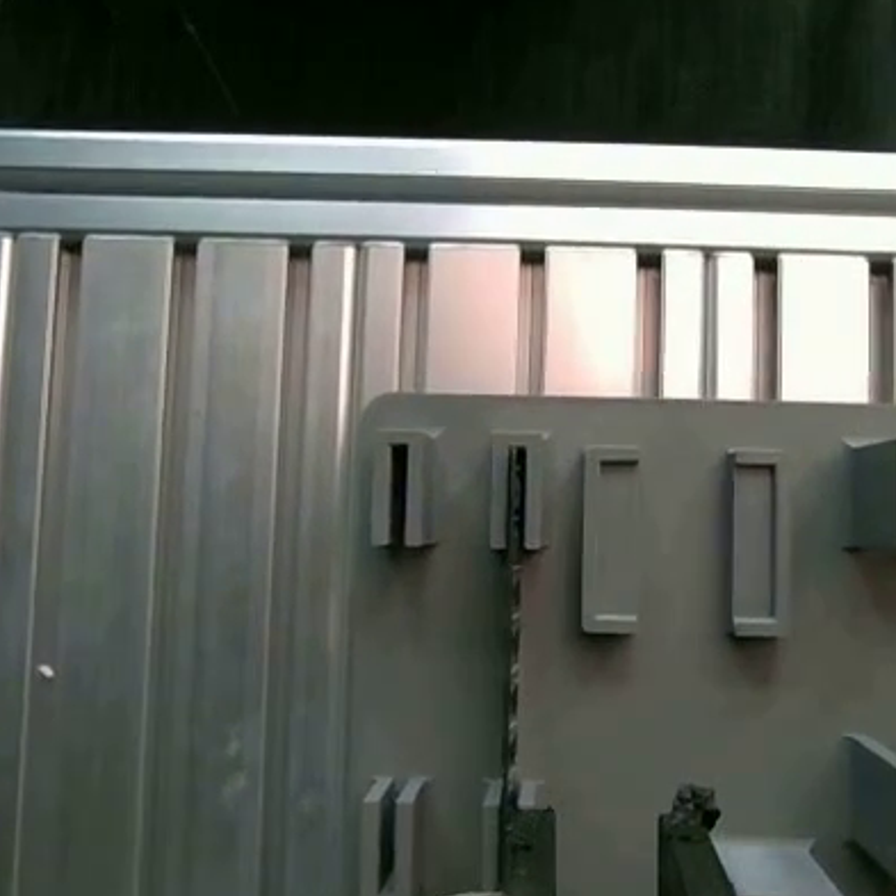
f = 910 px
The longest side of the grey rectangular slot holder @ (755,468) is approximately 2 inches.
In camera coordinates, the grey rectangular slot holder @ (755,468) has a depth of 11 inches.
